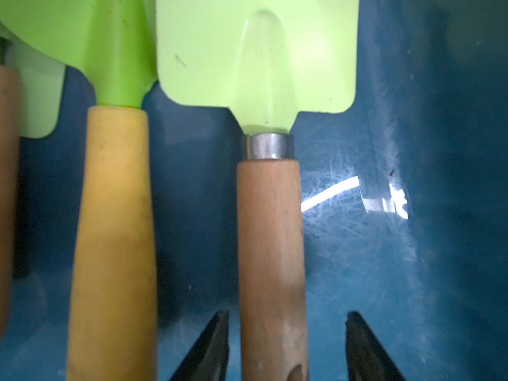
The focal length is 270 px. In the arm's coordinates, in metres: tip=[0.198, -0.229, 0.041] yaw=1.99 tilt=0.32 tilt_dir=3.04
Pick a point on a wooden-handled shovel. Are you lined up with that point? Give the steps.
Wooden-handled shovel: at (270, 242)
Where the gripper would land: (292, 302)
Offset right in the picture ≈ -0.007 m
Offset up in the picture ≈ 0.023 m
Picture right, in the arm's axes = (cos(yaw), sin(yaw)) = (cos(1.99), sin(1.99)) = (-0.407, 0.913)
Picture up, in the arm's axes = (-sin(yaw), cos(yaw)) = (-0.913, -0.407)
Move = offset right × picture right + offset up × picture up = -0.007 × (-0.407, 0.913) + 0.023 × (-0.913, -0.407) = (-0.018, -0.016) m
Goal = tip + move = (0.198, -0.229) + (-0.018, -0.016) = (0.180, -0.245) m
Length of the move = √((-0.018)² + (-0.016)²) = 0.024 m
Lined up (within 0.02 m)? 0.024 ≥ 0.02, so no
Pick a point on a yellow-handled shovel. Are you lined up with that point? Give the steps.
Yellow-handled shovel: at (110, 250)
Where the gripper would land: (292, 302)
Offset right in the picture ≈ -0.055 m
Offset up in the picture ≈ 0.026 m
Picture right, in the arm's axes = (cos(yaw), sin(yaw)) = (cos(1.99), sin(1.99)) = (-0.407, 0.913)
Picture up, in the arm's axes = (-sin(yaw), cos(yaw)) = (-0.913, -0.407)
Move = offset right × picture right + offset up × picture up = -0.055 × (-0.407, 0.913) + 0.026 × (-0.913, -0.407) = (-0.001, -0.061) m
Goal = tip + move = (0.198, -0.229) + (-0.001, -0.061) = (0.197, -0.290) m
Length of the move = √((-0.001)² + (-0.061)²) = 0.061 m
Lined up (within 0.02 m)? 0.061 ≥ 0.02, so no
